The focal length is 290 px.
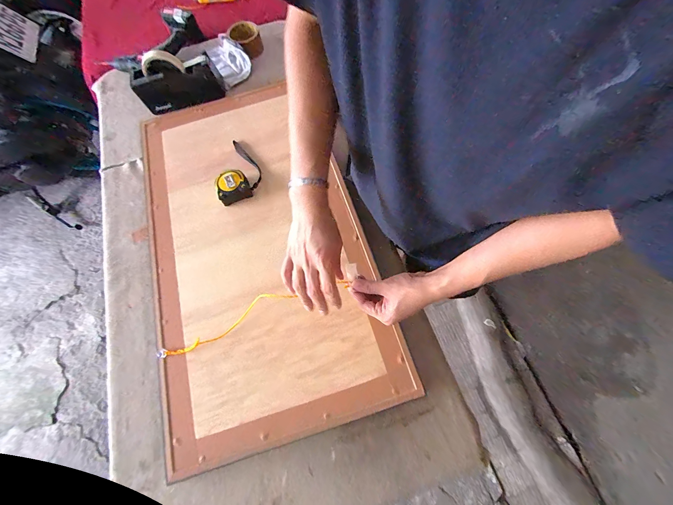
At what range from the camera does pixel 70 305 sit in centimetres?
139.5

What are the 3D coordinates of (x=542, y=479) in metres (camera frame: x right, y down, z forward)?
(0.758, 0.837, 1.059)

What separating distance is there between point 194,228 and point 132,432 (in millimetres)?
383

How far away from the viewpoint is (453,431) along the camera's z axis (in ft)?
1.555

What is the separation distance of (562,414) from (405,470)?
1.120 m

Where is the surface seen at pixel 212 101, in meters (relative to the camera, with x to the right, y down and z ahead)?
(-0.326, -0.397, 0.758)

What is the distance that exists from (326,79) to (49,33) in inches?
60.28

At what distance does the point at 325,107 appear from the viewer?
386 mm

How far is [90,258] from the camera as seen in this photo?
4.757 ft

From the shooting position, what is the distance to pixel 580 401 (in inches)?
46.46

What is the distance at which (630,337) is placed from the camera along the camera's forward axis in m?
1.224

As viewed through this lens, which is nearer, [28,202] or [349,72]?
[349,72]

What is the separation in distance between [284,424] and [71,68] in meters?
1.734

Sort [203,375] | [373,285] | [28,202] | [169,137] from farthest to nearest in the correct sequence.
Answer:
[28,202] → [169,137] → [203,375] → [373,285]

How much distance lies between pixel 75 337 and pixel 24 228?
0.688 m

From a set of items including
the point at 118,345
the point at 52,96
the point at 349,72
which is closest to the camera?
the point at 349,72

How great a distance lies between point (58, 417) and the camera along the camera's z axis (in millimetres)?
1205

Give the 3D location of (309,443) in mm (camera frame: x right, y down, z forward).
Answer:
(-45, 320, 481)

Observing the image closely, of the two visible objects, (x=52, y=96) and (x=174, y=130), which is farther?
(x=52, y=96)

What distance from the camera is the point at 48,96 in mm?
1184

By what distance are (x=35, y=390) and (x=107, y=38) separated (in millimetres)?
1457

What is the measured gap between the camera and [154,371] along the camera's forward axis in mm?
537

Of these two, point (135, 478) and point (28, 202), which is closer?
point (135, 478)
